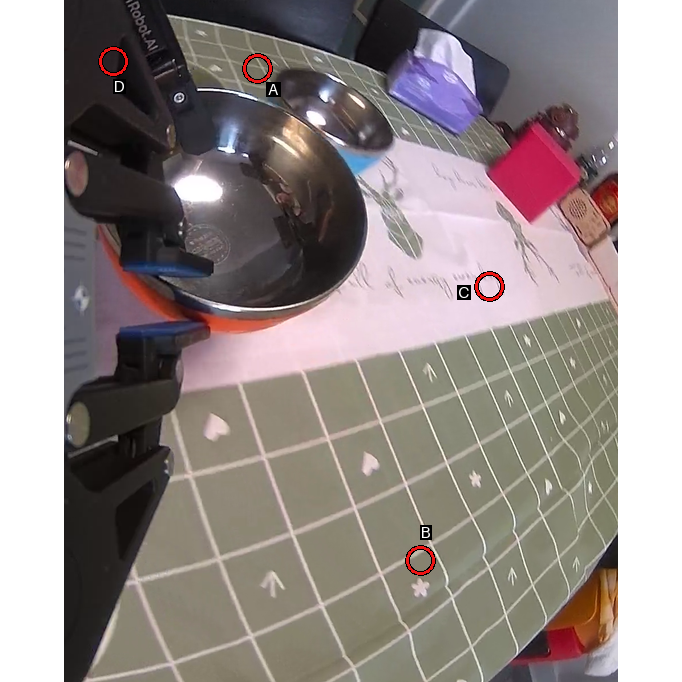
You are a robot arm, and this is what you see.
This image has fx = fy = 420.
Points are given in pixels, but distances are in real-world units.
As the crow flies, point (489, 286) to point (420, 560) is 32.5 centimetres.
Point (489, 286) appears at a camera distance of 48.3 centimetres.
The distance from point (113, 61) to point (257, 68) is 50.3 centimetres.
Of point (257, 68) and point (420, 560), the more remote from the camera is point (257, 68).
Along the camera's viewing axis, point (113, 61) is 5.2 centimetres out.
